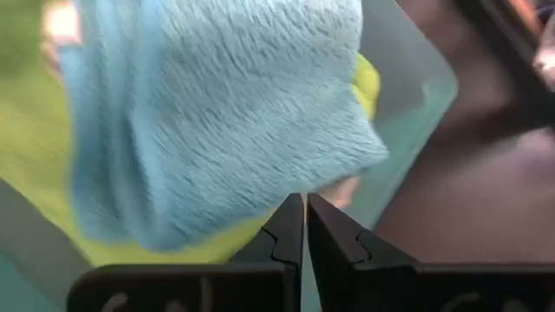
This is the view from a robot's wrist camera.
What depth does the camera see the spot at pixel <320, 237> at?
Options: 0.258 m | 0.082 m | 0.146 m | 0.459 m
0.082 m
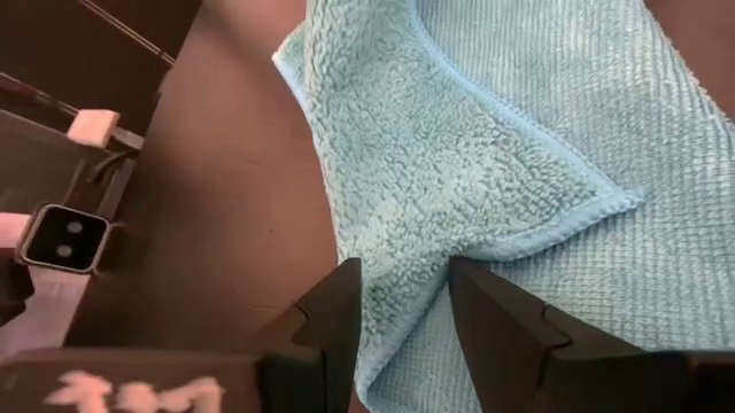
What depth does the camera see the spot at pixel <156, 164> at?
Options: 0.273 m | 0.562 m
0.273 m
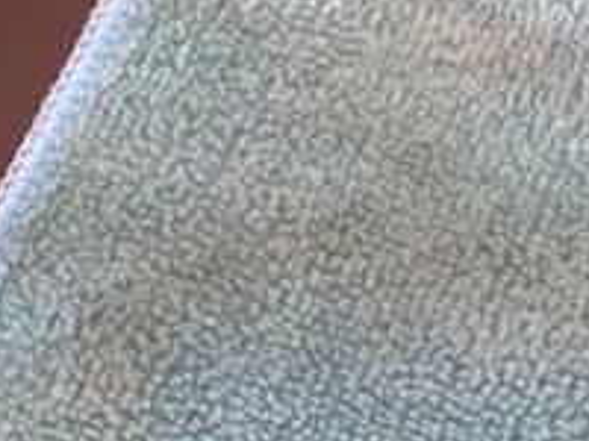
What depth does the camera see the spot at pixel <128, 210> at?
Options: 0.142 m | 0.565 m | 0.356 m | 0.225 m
0.142 m
